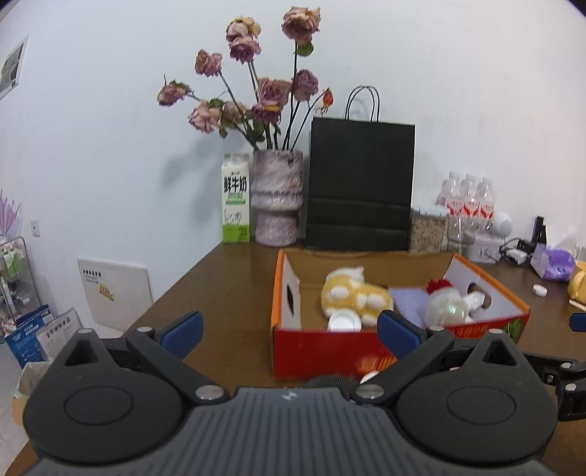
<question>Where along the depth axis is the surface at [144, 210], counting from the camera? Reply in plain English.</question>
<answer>The surface at [144, 210] sits about 0.839 m away.</answer>
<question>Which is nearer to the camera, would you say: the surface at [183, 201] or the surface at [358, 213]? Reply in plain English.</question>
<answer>The surface at [358, 213], I think.</answer>
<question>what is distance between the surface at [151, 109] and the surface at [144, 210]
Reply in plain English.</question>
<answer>Close to 0.346 m.</answer>
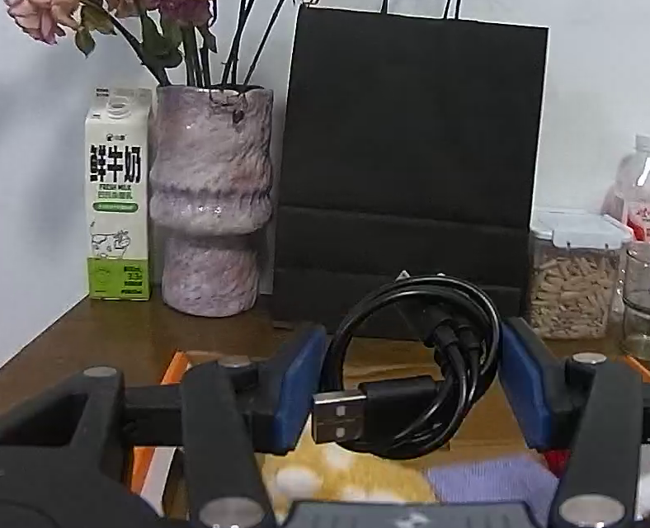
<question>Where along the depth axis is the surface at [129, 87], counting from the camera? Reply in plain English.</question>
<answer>The surface at [129, 87] sits about 0.711 m away.</answer>
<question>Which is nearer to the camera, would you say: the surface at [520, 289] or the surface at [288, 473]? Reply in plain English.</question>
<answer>The surface at [288, 473], I think.</answer>
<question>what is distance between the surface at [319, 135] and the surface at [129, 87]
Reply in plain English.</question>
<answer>Close to 0.277 m.</answer>
